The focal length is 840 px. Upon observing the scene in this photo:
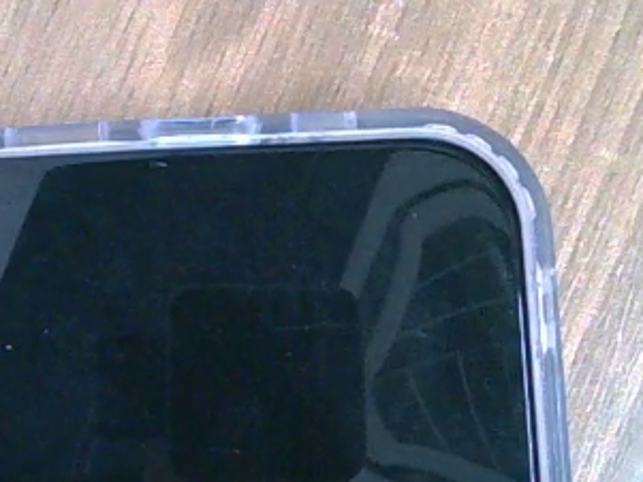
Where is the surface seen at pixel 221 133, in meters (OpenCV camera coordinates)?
(-0.011, -0.012, 0.094)

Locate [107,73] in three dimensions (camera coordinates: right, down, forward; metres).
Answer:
(-0.026, -0.020, 0.102)

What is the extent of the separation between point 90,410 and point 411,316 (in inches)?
1.43

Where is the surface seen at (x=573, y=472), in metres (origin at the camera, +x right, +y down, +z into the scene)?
(0.030, 0.027, 0.100)

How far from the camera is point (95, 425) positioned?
0.087m

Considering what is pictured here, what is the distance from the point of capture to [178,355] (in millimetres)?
90

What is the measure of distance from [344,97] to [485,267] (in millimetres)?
27

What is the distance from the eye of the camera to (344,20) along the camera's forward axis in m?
0.106

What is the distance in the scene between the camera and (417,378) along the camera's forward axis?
0.092 m

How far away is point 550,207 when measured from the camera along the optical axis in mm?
105

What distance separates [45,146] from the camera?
0.304 feet

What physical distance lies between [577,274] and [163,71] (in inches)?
2.18

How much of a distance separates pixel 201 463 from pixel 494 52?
61 millimetres

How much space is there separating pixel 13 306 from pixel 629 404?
0.072 m

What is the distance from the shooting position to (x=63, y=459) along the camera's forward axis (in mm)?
86

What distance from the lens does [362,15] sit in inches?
4.18

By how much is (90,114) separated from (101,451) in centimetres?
4.1

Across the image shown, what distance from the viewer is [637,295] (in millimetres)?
104
